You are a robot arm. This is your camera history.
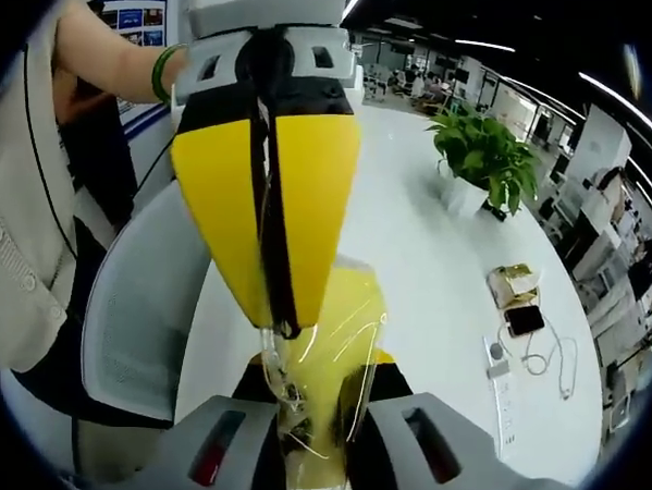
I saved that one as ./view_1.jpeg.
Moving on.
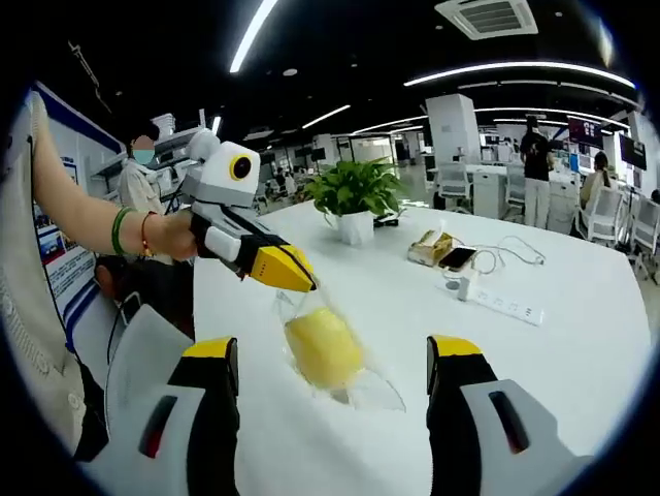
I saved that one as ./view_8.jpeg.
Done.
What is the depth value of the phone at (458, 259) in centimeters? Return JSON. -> {"value_cm": 57.2}
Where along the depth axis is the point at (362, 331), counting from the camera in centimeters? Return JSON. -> {"value_cm": 42.4}
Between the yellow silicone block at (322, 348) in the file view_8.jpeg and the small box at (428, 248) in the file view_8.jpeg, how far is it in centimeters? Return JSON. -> {"value_cm": 51.7}
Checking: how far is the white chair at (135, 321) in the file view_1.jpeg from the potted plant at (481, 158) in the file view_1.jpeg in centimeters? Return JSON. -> {"value_cm": 80.5}
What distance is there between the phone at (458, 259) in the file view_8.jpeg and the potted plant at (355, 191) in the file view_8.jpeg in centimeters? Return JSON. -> {"value_cm": 41.4}
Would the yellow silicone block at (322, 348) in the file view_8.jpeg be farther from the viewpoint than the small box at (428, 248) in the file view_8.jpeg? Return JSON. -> {"value": false}
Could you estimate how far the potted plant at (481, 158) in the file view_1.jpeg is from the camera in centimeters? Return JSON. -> {"value_cm": 44.6}
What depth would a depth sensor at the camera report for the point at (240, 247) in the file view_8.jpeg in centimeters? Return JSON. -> {"value_cm": 16.7}
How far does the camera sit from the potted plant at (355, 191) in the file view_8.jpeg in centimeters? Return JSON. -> {"value_cm": 75.6}
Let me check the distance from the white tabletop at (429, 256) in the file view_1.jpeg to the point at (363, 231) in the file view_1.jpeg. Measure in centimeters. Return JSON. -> {"value_cm": 17.5}
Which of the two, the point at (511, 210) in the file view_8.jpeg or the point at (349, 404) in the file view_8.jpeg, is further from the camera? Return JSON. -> {"value": "point at (511, 210) in the file view_8.jpeg"}
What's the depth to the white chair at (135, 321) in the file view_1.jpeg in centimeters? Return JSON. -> {"value_cm": 27.0}
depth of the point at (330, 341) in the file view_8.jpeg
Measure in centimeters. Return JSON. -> {"value_cm": 16.1}
